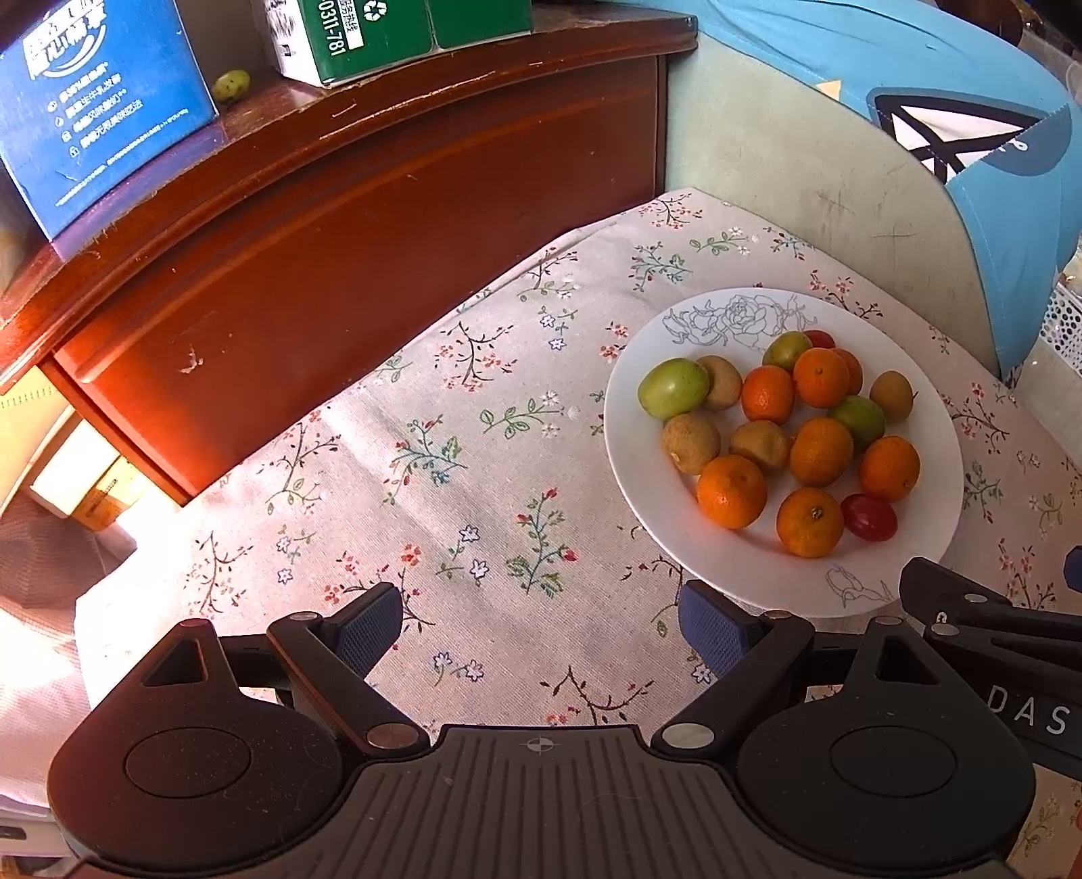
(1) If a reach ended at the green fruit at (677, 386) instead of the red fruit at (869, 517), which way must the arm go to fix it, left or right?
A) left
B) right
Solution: B
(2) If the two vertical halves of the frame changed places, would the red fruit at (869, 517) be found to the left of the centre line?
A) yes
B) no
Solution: A
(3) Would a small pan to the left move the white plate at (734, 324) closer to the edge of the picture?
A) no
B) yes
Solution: B
